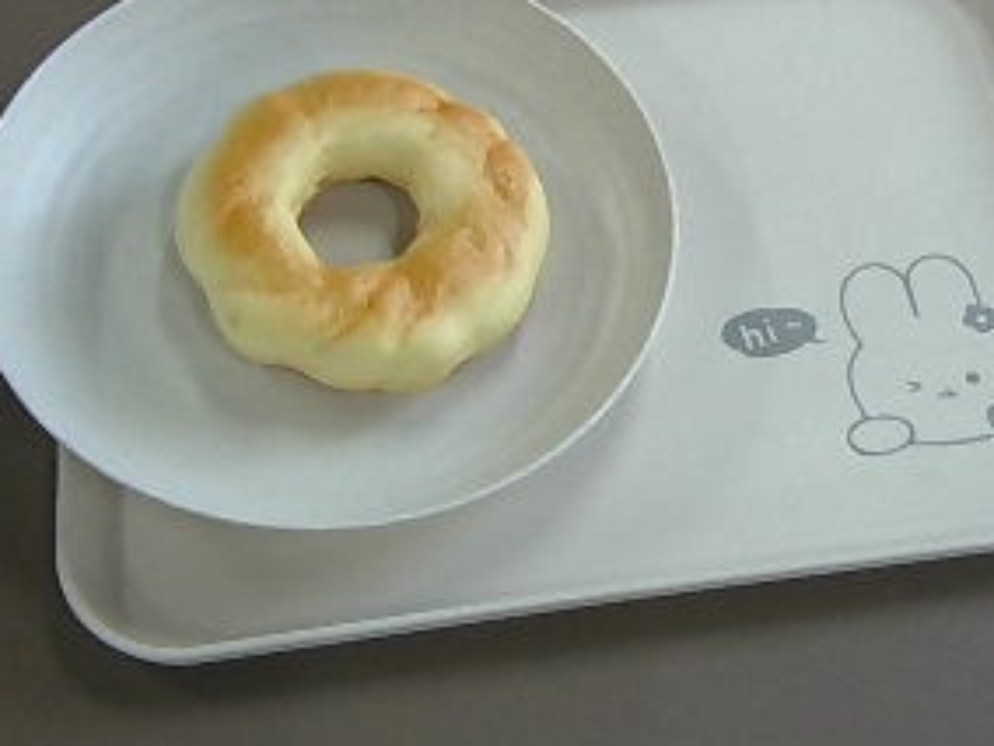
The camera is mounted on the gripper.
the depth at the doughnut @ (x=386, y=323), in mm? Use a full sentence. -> The doughnut @ (x=386, y=323) lies at roughly 443 mm from the camera.
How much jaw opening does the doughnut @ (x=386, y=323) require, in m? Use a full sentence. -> Side to side, the width of the doughnut @ (x=386, y=323) is about 0.103 m.
